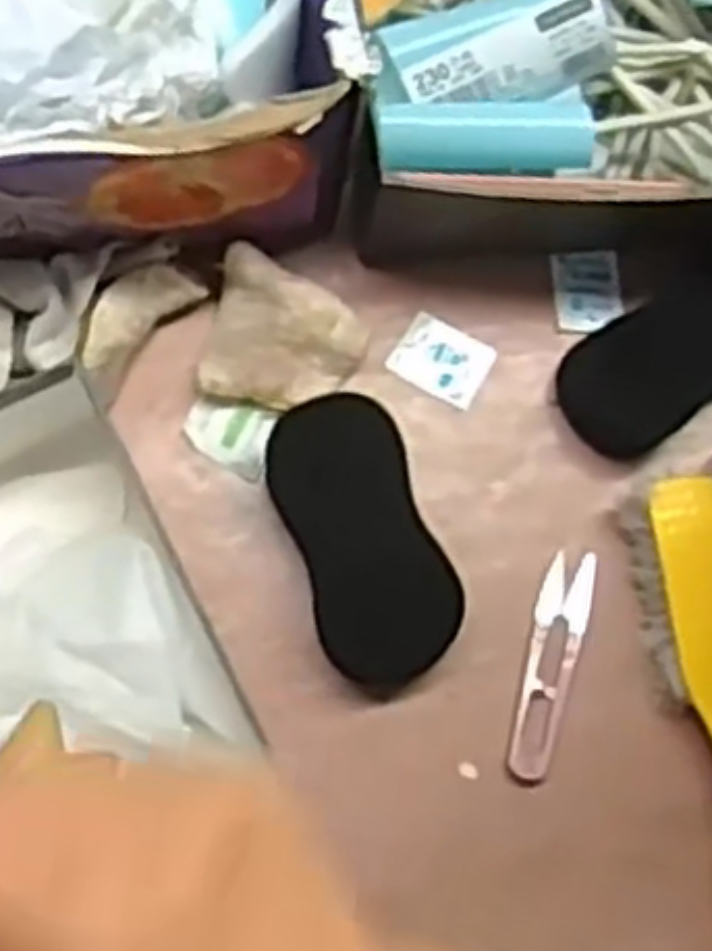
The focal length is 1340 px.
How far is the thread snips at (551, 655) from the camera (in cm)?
61.4
